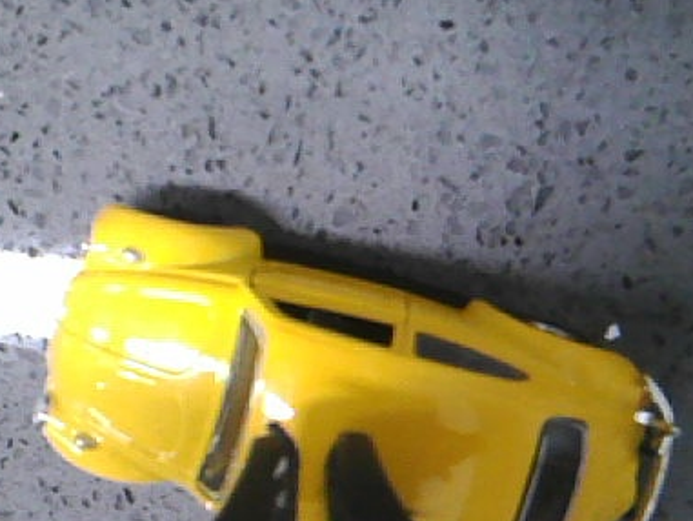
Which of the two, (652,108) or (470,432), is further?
(652,108)

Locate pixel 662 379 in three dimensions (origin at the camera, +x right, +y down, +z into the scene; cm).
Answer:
(5.8, 2.2, 16.7)

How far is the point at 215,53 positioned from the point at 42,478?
0.294 ft

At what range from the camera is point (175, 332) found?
0.140 m

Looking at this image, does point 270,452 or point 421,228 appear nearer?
point 270,452

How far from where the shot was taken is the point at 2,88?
166 millimetres

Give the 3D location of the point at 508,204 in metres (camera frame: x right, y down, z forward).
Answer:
(0.030, -0.010, 0.165)

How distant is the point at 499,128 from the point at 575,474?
62 millimetres

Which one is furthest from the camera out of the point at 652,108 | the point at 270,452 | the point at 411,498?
the point at 652,108

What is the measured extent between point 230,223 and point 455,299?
0.045 meters

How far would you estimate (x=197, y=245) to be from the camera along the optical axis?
0.145 metres

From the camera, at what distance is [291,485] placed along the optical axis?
0.101 m

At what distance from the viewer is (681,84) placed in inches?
6.34

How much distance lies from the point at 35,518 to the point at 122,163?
7.3cm

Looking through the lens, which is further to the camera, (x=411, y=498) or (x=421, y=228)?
(x=421, y=228)

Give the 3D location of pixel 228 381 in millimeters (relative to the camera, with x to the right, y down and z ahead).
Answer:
(-18, 19, 137)

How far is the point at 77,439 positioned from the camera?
0.150 meters

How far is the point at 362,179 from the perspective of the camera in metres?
0.165

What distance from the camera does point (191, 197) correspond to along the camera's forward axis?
167 millimetres

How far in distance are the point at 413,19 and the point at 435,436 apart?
0.076m

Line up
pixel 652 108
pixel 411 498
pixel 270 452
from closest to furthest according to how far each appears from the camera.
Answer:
1. pixel 270 452
2. pixel 411 498
3. pixel 652 108

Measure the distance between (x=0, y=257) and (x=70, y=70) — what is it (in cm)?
3.8

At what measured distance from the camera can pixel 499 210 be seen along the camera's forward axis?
0.541 feet
